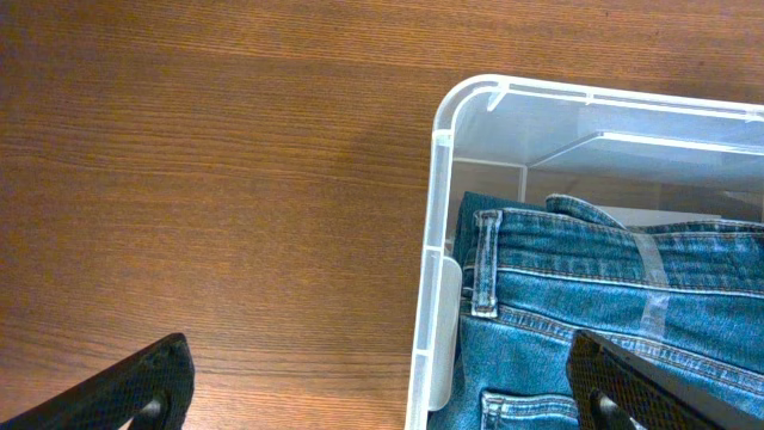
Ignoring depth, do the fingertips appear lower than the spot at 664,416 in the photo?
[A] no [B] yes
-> A
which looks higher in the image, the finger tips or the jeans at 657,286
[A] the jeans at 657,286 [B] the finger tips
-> A
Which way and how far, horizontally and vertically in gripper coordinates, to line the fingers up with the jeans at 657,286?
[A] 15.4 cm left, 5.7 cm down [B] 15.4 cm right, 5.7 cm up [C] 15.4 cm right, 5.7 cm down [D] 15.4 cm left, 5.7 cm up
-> C
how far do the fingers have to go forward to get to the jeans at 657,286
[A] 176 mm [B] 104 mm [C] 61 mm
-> B
